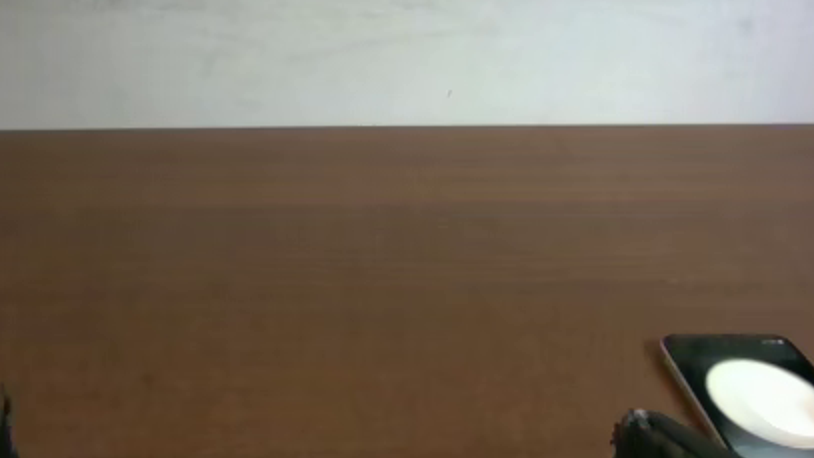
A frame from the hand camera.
Tell the distance of the fingers tips to the phone.
31.2 cm
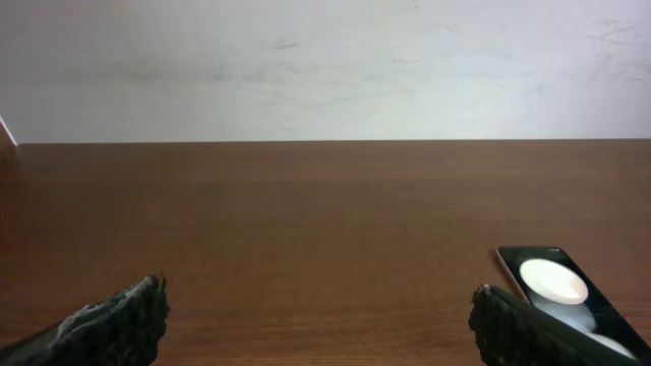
Tell the distance of the fingers tips to the phone.
31.0 cm
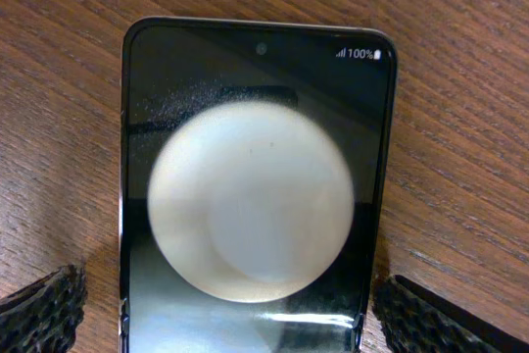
Tell the distance of the fingers tips to the phone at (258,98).
5.6 cm
